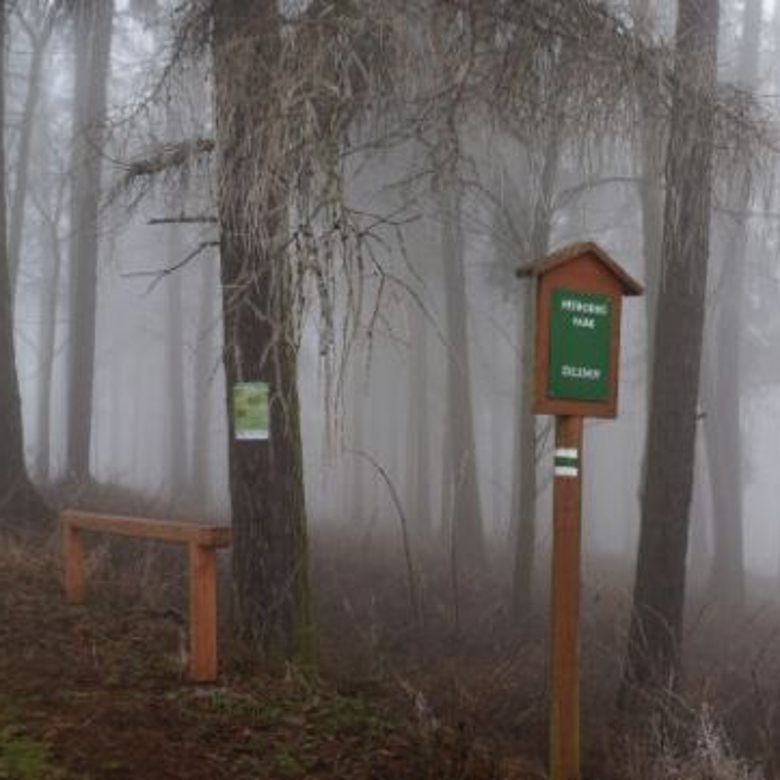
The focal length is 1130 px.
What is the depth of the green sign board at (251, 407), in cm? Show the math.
Endpoints: (250, 381), (251, 440)
Actual size: about 37.0 cm
Size in pixels = sqrt((251 - 250)^2 + (440 - 381)^2) = 59 px
Depth = focal length * actual size / size in pixels = 1130 * 37.0 / 59 = 708.6 cm
